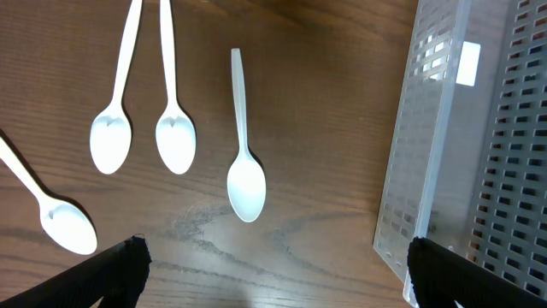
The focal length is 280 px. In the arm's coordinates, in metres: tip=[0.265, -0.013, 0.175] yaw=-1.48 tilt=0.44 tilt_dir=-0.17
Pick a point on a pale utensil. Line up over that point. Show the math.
Pale utensil: pixel (245, 174)
Spot straight below the gripper: (253, 181)
Error right in the image ~ -0.008 m
Error up in the image ~ 0.008 m
Image right, in the arm's axes = (cos(yaw), sin(yaw)) = (cos(-1.48), sin(-1.48)) = (0.091, -0.996)
Image up, in the arm's axes = (-sin(yaw), cos(yaw)) = (0.996, 0.091)
Move = error right * image right + error up * image up = -0.008 * (0.091, -0.996) + 0.008 * (0.996, 0.091) = (0.007, 0.009) m
Goal = tip + move = (0.265, -0.013) + (0.007, 0.009) = (0.272, -0.004) m
Distance to move = sqrt(0.007**2 + 0.009**2) = 0.011 m
Lined up to begin with (within 0.02 m)? 0.011 < 0.02, so yes
